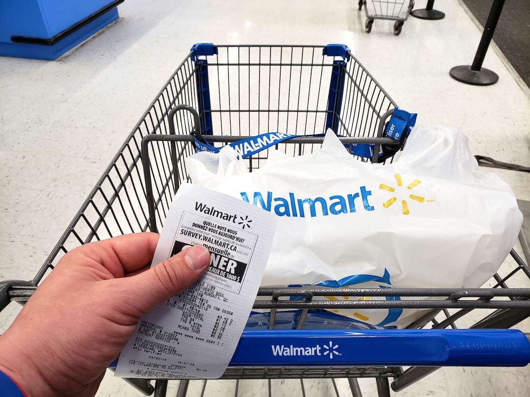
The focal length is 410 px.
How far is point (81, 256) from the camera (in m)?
0.338
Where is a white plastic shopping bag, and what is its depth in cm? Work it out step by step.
Pixel: (376, 216)
Edges: (193, 181), (516, 232)
Apparent size = sqrt((516 - 193)^2 + (232 - 181)^2) = 327 px
Physical size ≈ 33.5 cm
Distance = focal length * physical size / apparent size = 410 * 33.5 / 327 = 42.0 cm
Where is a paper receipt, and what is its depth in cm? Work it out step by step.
Pixel: (210, 297)
Edges: (167, 376), (237, 199)
Apparent size = sqrt((237 - 167)^2 + (376 - 199)^2) = 190 px
Physical size ≈ 15.8 cm
Distance = focal length * physical size / apparent size = 410 * 15.8 / 190 = 34.1 cm
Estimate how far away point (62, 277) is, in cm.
31.8
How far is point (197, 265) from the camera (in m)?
0.327
